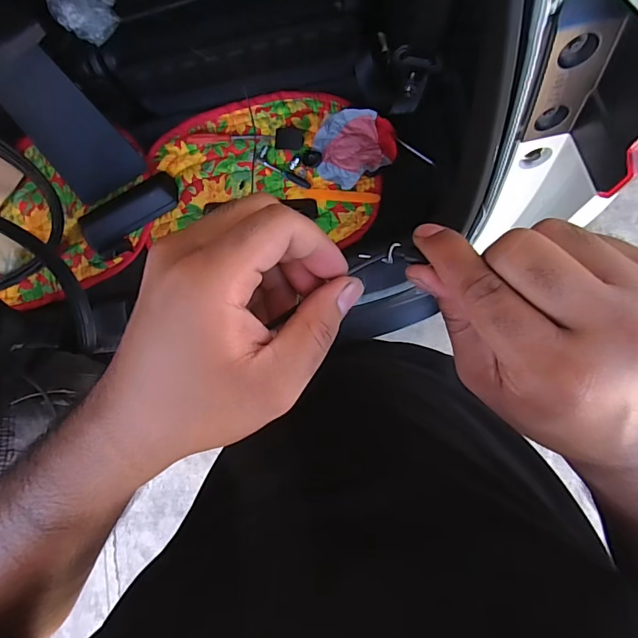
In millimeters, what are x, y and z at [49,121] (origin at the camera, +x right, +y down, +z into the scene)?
(-532, -390, 778)

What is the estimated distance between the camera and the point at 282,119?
86.7 centimetres

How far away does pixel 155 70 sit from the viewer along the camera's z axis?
0.767m

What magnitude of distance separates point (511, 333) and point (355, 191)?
0.731 metres

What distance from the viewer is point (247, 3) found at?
75.4 centimetres

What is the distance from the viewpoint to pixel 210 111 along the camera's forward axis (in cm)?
87.8

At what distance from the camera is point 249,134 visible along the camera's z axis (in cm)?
87.5

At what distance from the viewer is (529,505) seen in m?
0.254

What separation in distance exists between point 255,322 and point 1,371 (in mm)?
540

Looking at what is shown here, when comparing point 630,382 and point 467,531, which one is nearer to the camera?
point 630,382

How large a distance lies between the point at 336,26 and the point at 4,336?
0.752 meters

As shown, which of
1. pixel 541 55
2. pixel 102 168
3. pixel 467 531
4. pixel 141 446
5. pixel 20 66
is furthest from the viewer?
pixel 102 168

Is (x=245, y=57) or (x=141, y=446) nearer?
(x=141, y=446)

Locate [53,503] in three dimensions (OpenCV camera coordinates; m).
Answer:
(-0.120, 0.083, 0.191)

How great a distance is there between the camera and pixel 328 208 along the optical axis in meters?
0.847

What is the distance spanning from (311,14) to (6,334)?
784 mm

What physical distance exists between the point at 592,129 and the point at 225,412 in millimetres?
416

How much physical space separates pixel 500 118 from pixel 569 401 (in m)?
0.332

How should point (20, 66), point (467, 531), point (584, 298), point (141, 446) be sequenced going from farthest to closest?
point (20, 66), point (467, 531), point (141, 446), point (584, 298)

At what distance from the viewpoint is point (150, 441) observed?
0.176m

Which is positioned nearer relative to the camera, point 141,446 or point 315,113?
point 141,446

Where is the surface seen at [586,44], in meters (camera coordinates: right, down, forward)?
(0.207, -0.215, 0.334)

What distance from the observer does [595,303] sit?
155mm
